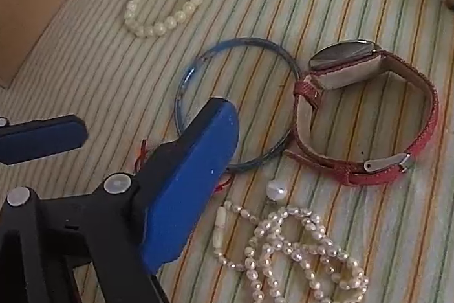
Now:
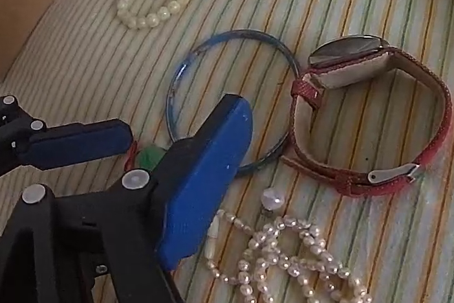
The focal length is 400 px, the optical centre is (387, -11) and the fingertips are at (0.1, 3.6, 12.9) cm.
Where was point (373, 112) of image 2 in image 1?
[368, 110]
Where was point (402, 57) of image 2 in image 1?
[394, 60]
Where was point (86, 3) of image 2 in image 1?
[92, 13]
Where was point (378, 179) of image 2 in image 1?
[373, 167]
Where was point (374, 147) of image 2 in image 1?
[368, 142]
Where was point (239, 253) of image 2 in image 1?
[245, 241]
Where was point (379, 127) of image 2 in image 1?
[374, 123]
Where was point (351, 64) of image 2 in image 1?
[348, 66]
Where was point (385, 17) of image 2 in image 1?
[378, 25]
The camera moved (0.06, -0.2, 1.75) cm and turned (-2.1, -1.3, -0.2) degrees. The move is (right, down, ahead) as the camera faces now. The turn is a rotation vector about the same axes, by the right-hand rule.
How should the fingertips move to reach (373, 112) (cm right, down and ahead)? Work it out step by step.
Same point in image 1: (368, 110)
Lens distortion: small
With the camera's turn undone = (368, 110) rotated by (2.1, 1.3, 0.2) degrees = (377, 94)
Parallax in y = 94 − 112 = -18 px
Pixels from centre = 94 − (-11) = 105 px
Depth = (focal length × move down − pixels from centre × move ahead) ÷ parallax = (400 × (-0.2) − 105 × 1.75) ÷ (-18) = (-80 − 183.75) ÷ (-18) = -263.75 ÷ (-18) = 14.7 cm
Right of the camera ≈ -0.5 cm
Down from the camera ≈ 4.7 cm
Offset = (right, down, depth) − fingertips = (-0.5, 4.7, 14.7) − (0.1, 3.6, 12.9) = (-0.6, 1.1, 1.8) cm
Would closing now pinch that exact spot? maybe
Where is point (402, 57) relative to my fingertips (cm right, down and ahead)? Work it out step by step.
Same point in image 1: (394, 60)
Lens distortion: small
With the camera's turn undone = (394, 60) rotated by (2.1, 1.3, 0.2) degrees = (403, 45)
Parallax in y = 45 − 57 = -12 px
Pixels from centre = 45 − (-11) = 56 px
Depth = (focal length × move down − pixels from centre × move ahead) ÷ parallax = (400 × (-0.2) − 56 × 1.75) ÷ (-12) = (-80 − 98) ÷ (-12) = -178 ÷ (-12) = 14.8 cm
Right of the camera = (x − centre x) × depth ÷ focal length = (402 − 387) × 14.8 ÷ 400 = 0.6 cm
Down from the camera = (y − centre y) × depth ÷ focal length = (57 − (-11)) × 14.8 ÷ 400 = 2.5 cm
Offset = (right, down, depth) − fingertips = (0.6, 2.5, 14.8) − (0.1, 3.6, 12.9) = (0.5, -1.1, 1.9) cm
Would closing now pinch that exact spot? no
